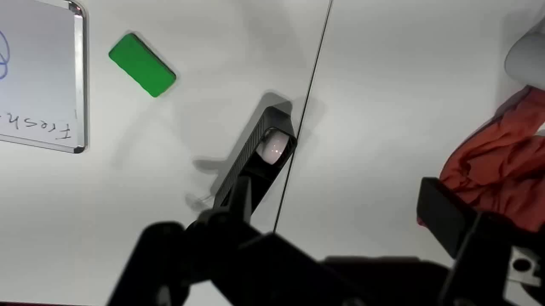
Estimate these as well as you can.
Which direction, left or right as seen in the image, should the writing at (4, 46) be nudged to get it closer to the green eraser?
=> right
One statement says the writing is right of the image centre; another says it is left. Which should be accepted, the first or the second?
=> the second
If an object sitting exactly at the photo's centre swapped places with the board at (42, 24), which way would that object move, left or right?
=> left
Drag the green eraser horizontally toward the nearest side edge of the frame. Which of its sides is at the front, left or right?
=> left
